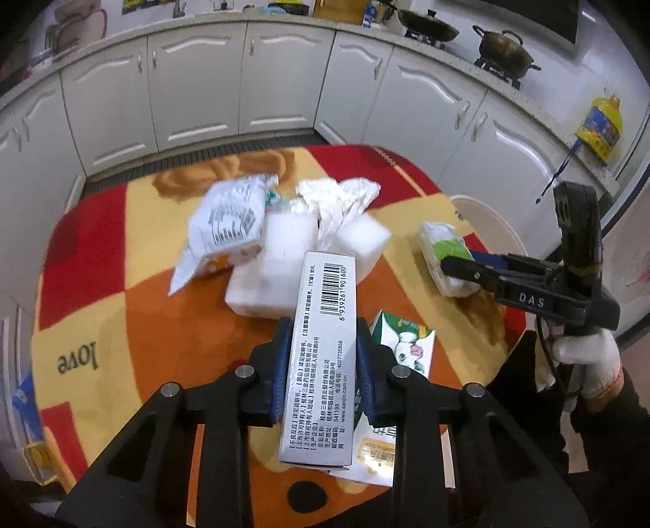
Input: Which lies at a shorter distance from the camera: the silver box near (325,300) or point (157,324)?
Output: The silver box near (325,300)
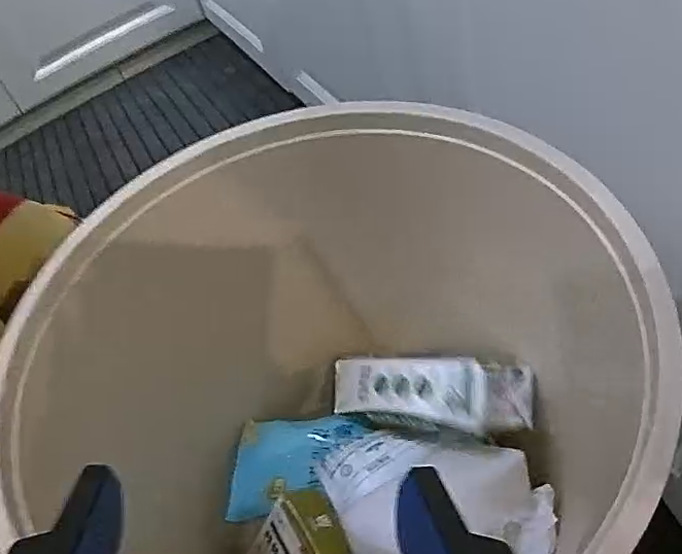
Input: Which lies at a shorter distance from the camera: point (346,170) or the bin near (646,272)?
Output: The bin near (646,272)
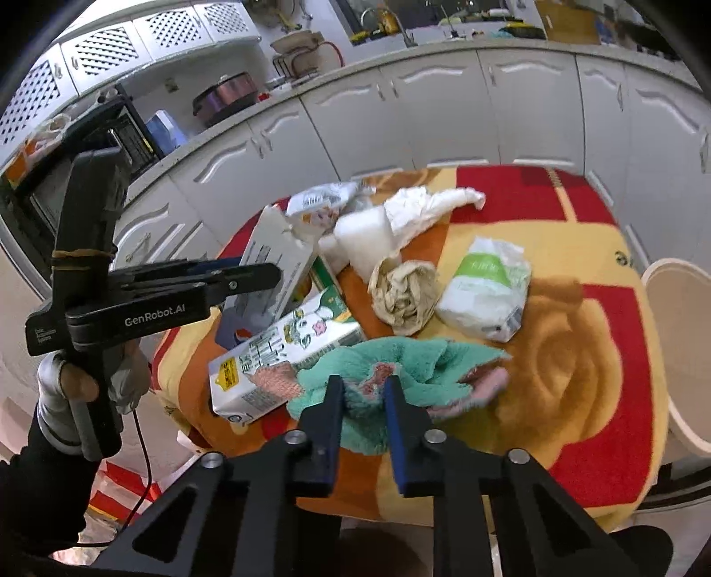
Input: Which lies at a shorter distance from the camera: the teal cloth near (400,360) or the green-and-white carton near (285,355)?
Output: The teal cloth
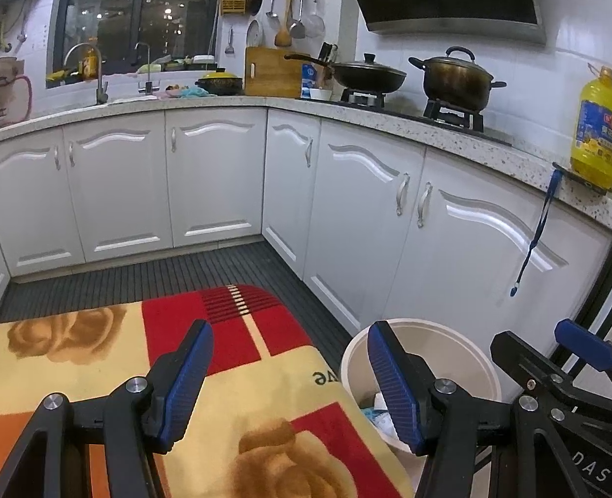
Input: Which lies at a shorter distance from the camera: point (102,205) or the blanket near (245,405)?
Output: The blanket near (245,405)
